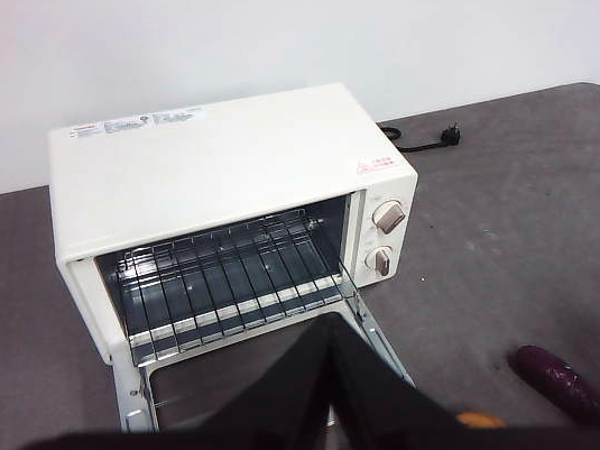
Prompt: Of the two, the point at (151, 140) and the point at (440, 37), which is closest to the camera?
Response: point at (151, 140)

Prompt: Checking: how far is the point at (391, 10) from my camera right now (mm)? Just the number.
Response: 840

Prompt: Estimate the distance from the camera to the point at (104, 346). Answer in mm. Just the number.
Response: 551

